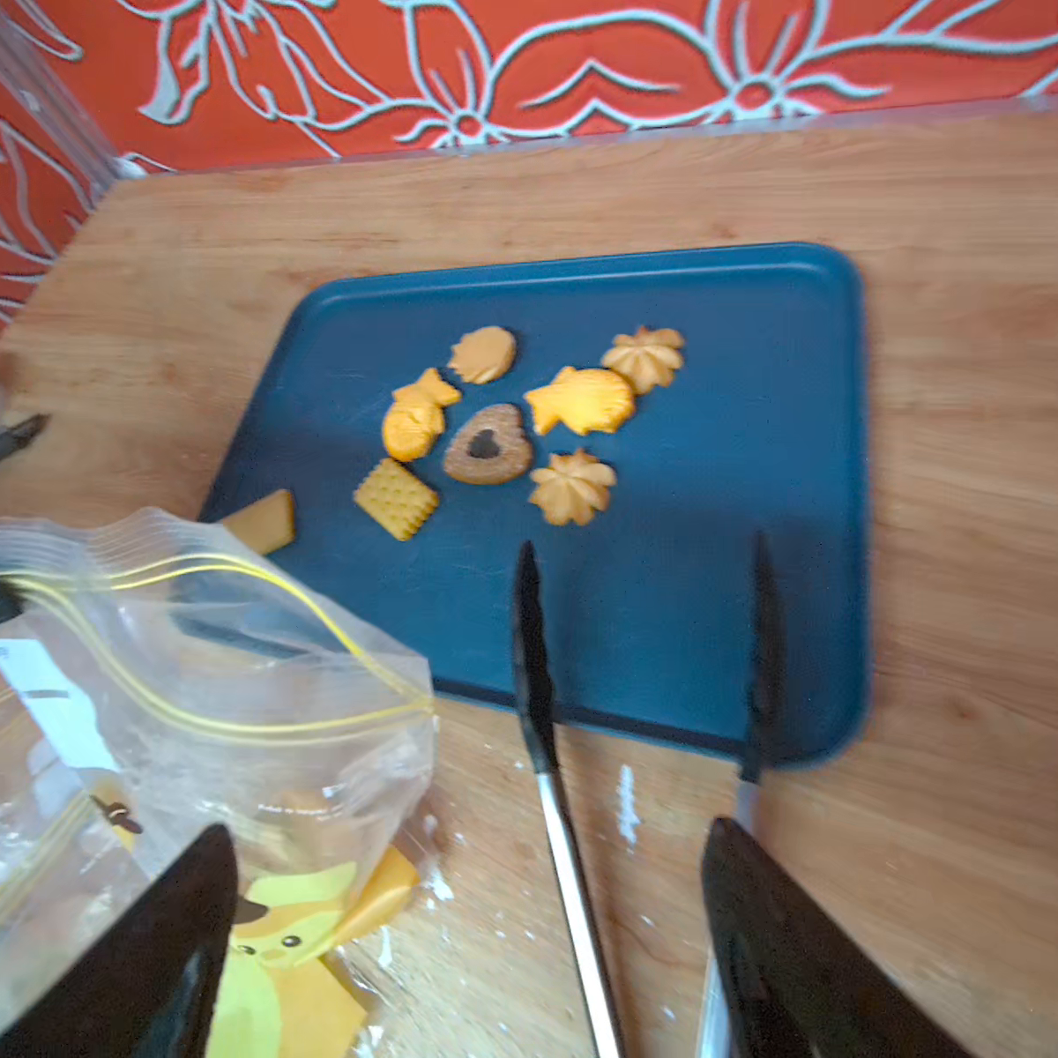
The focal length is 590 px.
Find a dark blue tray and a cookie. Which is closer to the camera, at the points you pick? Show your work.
Dark blue tray: at (741, 450), depth ≈ 30.5 cm
Cookie: at (488, 457), depth ≈ 34.3 cm
Depths: 30.5 < 34.3
Closer to the camera: dark blue tray
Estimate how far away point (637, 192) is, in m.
0.42
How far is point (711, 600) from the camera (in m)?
0.28
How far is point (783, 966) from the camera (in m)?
0.07
